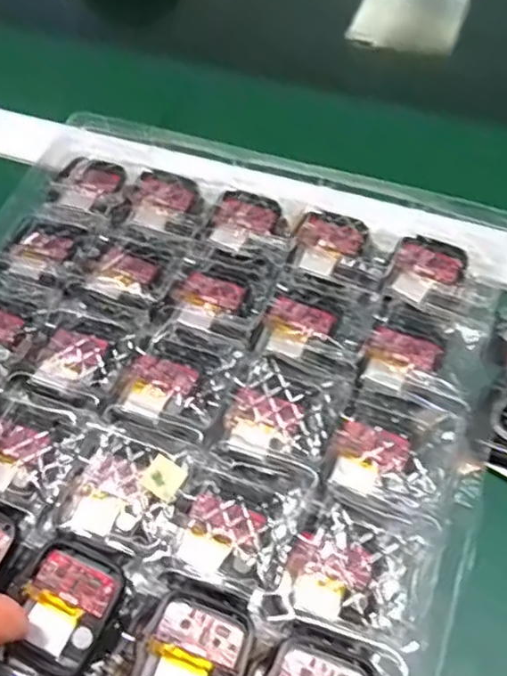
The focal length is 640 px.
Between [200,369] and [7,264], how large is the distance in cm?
12.6

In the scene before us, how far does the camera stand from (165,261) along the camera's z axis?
33.5cm

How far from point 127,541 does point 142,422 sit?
0.05 metres

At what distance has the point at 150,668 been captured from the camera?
0.22m

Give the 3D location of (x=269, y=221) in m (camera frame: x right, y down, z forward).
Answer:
(0.008, -0.063, 0.357)

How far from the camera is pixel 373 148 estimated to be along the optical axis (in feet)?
2.34

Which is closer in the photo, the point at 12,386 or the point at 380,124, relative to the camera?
the point at 12,386

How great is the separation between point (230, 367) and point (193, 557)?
0.286 feet

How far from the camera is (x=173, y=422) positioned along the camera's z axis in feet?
0.93

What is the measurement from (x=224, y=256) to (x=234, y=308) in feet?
0.10

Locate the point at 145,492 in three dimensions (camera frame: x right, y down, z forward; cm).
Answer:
(-4.5, 6.4, 26.1)

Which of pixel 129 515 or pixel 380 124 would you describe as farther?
pixel 380 124

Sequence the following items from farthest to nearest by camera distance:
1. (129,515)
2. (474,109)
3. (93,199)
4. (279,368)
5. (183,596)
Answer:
(474,109), (93,199), (279,368), (129,515), (183,596)

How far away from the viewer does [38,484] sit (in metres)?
0.27

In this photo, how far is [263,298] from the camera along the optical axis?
31.9 centimetres

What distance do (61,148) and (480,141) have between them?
48.5cm

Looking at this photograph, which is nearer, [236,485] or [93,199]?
[236,485]

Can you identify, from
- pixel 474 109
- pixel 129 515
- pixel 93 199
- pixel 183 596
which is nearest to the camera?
pixel 183 596

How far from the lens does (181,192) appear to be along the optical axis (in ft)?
1.22

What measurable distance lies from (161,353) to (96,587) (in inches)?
4.40

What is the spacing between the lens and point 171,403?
29.0 centimetres

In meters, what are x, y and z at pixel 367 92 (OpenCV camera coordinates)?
(0.115, -0.248, 0.683)

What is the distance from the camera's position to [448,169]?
0.73 metres
